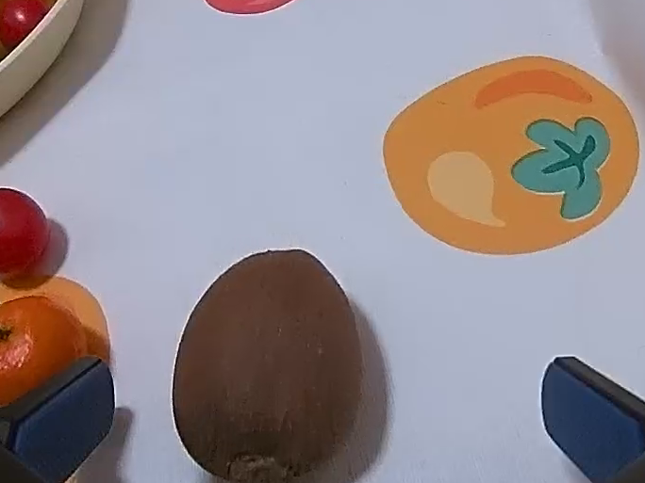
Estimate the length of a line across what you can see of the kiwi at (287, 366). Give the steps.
Real span ≈ 4.7 cm
Endpoints: (174, 371), (362, 363)
Span in the image = √((362 − 174)² + (371 − 363)²) = 188 px
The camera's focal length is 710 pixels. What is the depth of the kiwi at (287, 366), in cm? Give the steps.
Depth = focal length × real span ÷ span in the image = 710 × 4.7 ÷ 188 = 17.8 cm
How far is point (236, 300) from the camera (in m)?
0.18
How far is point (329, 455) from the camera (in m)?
0.16
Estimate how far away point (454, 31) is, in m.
0.27
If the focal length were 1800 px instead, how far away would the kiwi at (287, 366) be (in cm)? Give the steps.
Depth = focal length × real span ÷ span in the image = 1800 × 4.7 ÷ 188 = 45.0 cm
